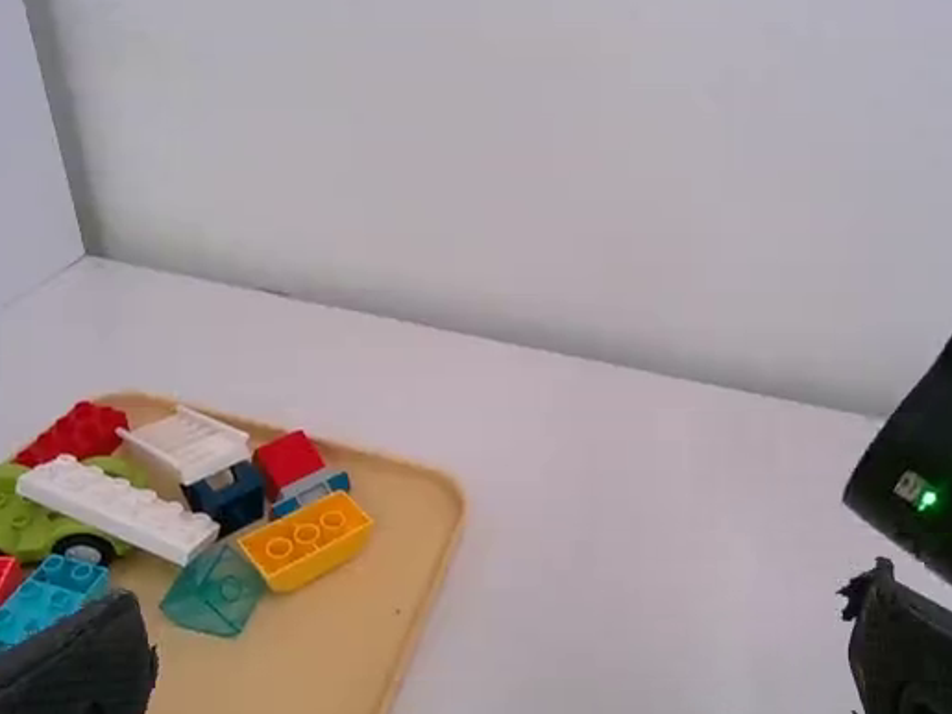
Identify whether the dark blue block located at (230, 498) is left or right of the gripper in the image. Answer: left
Identify whether the teal block located at (213, 592) is left or right of the gripper in the image. Answer: left
Identify whether the long white block located at (115, 507) is left or right of the gripper in the image. Answer: left
Identify whether the orange block located at (307, 542) is left or right of the gripper in the image. Answer: left
